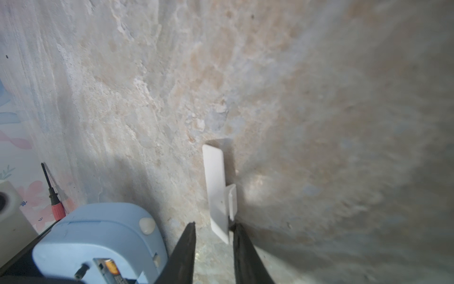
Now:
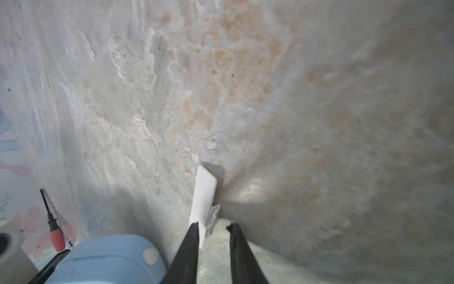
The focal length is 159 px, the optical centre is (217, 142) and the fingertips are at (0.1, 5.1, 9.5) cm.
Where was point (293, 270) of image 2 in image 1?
[302, 250]
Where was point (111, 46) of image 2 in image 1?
out of view
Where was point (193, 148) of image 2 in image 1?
[199, 113]
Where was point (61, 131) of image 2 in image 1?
[59, 100]
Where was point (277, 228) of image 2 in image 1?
[289, 203]
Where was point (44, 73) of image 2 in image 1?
[40, 33]
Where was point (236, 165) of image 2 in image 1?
[247, 131]
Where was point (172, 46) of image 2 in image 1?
out of view
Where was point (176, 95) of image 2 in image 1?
[183, 49]
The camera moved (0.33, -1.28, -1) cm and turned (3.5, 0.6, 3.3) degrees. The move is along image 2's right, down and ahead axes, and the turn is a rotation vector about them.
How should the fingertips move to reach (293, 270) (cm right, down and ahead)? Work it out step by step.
Same point in image 1: (302, 250)
Lens distortion: small
With the camera's turn undone = (302, 250) rotated by (-3.5, -0.6, -3.3) degrees = (310, 259)
Disparity in x = 310 − 293 = 17 px
Pixels from centre = 310 − 217 = 93 px
Depth = (focal length × move right − pixels from centre × move ahead) ÷ disparity = (159 × 0.33 − 93 × (-1)) ÷ 17 = (52.47 − (-93)) ÷ 17 = 145.47 ÷ 17 = 8.6 cm
Right of the camera ≈ 4.1 cm
Down from the camera ≈ 6.5 cm
Offset = (right, down, depth) − fingertips = (4.1, 6.5, 8.6) − (0.1, 5.1, 9.5) = (4.0, 1.4, -0.9) cm
Would closing now pinch that exact spot? maybe
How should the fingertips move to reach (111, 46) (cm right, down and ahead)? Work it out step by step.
Same point in image 1: out of view, so can't triangulate
Depth by eye ≈ 11.3 cm
Right of the camera ≈ -7.5 cm
Down from the camera ≈ -6.4 cm
Offset = (right, down, depth) − fingertips = (-7.5, -6.4, 11.3) − (0.1, 5.1, 9.5) = (-7.6, -11.5, 1.8) cm
Would closing now pinch that exact spot? no
